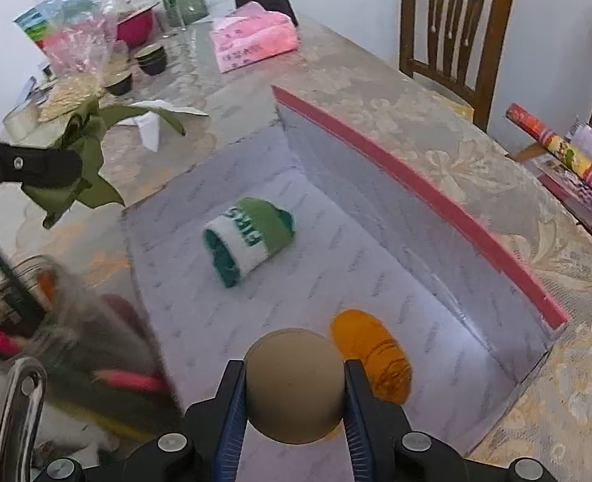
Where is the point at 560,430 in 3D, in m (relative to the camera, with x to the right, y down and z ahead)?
(0.161, 0.110, 0.164)

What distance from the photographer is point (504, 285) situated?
15.7 centimetres

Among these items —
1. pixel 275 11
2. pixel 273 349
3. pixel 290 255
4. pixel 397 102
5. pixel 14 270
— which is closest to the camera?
pixel 273 349

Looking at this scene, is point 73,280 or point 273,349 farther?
point 73,280

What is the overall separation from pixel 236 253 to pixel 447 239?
138 mm

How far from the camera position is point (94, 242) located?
0.35 meters

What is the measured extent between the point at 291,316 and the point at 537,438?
180mm

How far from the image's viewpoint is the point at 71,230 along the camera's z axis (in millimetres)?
380

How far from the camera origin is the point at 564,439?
0.525ft

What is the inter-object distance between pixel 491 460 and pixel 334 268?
16.8 centimetres

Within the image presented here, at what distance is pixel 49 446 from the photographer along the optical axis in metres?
0.20

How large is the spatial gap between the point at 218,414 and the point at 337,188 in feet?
0.77

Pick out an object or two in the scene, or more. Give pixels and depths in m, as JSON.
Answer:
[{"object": "orange cloth", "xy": [374, 354], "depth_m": 0.192}, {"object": "box", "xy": [418, 181], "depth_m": 0.190}, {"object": "tan ball", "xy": [297, 394], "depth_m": 0.103}]

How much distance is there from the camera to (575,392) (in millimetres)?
176

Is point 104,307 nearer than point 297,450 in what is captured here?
Yes

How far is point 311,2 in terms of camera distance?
43.72 inches

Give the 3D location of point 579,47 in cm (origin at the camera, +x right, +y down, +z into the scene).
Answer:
(74.6, -53.8, 69.2)

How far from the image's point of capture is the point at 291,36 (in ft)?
1.84
